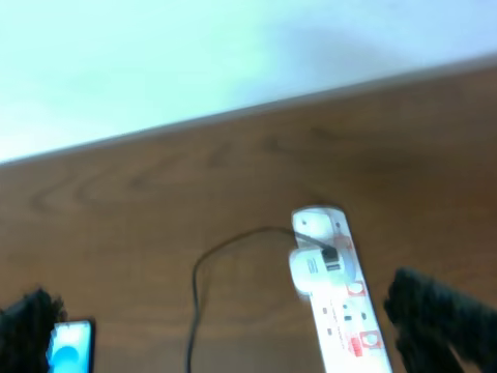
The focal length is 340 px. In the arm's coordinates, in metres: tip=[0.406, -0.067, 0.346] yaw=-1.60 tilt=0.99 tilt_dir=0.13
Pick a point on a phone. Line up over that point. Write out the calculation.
Phone: at (69, 353)
Spot straight below the gripper: (278, 369)
Offset right in the image ≈ -0.275 m
Offset up in the image ≈ 0.018 m
Image right, in the arm's axes = (cos(yaw), sin(yaw)) = (cos(-1.60), sin(-1.60)) = (-0.029, -1.000)
Image up, in the arm's axes = (-sin(yaw), cos(yaw)) = (1.000, -0.029)
Move = offset right × image right + offset up × image up = -0.275 × (-0.029, -1.000) + 0.018 × (1.000, -0.029) = (0.026, 0.274) m
Goal = tip + move = (0.406, -0.067) + (0.026, 0.274) = (0.432, 0.207) m
Length of the move = √(0.026² + 0.274²) = 0.275 m
Lined up already (within 0.02 m)? 0.275 ≥ 0.02, so no
